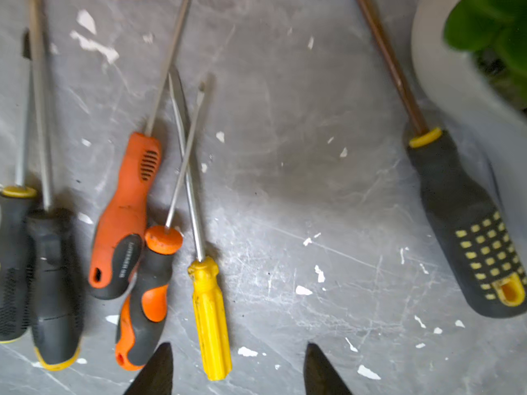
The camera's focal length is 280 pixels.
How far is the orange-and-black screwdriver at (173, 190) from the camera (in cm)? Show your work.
True span ≈ 15.9 cm
Edge pixels: (129, 369), (201, 83)
Span in the image = √((201 - 129)² + (369 - 83)²) = 295 px
Distance from the camera = focal length · true span / span in the image = 280 · 15.9 / 295 = 15.1 cm
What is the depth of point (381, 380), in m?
0.184
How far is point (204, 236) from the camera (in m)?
0.166
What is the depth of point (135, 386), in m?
0.074
